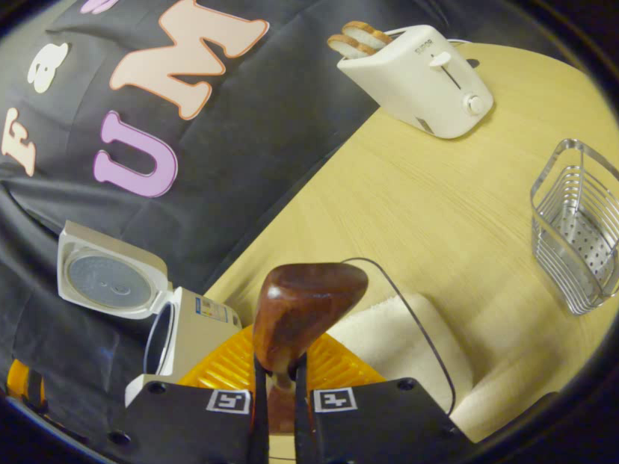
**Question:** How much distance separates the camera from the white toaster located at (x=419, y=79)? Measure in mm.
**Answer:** 203 mm

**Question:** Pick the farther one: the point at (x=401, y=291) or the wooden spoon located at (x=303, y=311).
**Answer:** The point at (x=401, y=291)

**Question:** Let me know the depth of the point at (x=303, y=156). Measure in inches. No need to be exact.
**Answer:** 25 in

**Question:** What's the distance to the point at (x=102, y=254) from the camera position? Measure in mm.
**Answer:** 277 mm

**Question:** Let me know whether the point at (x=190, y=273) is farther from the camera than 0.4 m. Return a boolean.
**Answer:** True

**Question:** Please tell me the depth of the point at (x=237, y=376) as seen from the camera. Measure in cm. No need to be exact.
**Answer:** 8 cm

